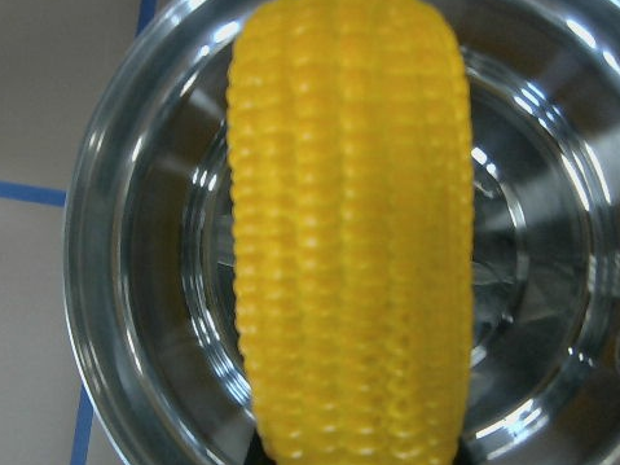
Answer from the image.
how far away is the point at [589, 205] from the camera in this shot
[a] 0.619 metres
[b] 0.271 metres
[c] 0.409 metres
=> [b]
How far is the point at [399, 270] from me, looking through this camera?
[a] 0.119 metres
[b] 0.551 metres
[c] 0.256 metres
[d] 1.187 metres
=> [a]
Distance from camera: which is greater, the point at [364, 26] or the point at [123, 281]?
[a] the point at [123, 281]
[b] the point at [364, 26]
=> [a]
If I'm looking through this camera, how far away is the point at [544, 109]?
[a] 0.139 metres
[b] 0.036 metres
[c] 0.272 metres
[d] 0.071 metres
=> [c]
